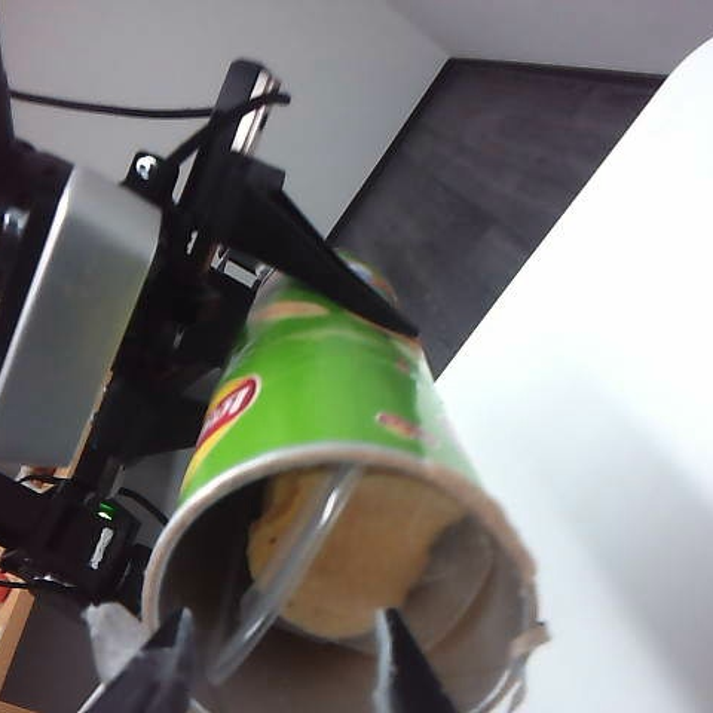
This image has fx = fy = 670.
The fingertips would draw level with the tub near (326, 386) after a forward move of 2.4 inches.
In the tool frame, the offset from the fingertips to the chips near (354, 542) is 0.4 inches to the right, 1.1 inches down and 1.6 inches forward.
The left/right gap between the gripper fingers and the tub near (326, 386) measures 0.1 inches to the right.
